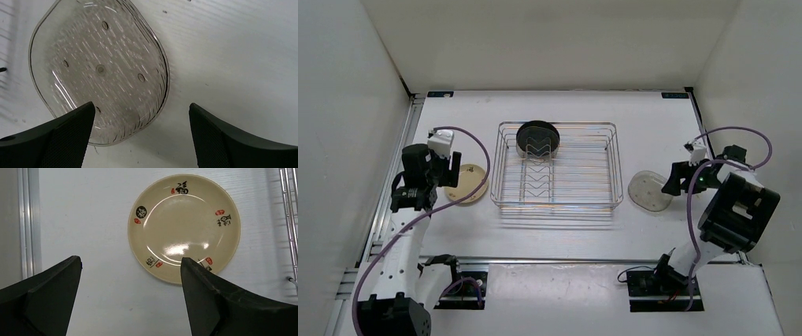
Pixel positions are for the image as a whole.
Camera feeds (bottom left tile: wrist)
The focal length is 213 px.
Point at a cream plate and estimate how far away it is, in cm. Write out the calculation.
Position in the image: (184, 236)
Opposite edges: (129, 244), (237, 212)
Size in the image = √((237 − 129)² + (244 − 212)²) = 113 px
Actual size ≈ 15.4 cm
Depth = focal length × actual size / size in the image = 213 × 15.4 / 113 = 29.0 cm
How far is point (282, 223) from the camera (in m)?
0.275
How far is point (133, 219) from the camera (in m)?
0.315
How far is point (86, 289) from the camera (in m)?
0.339
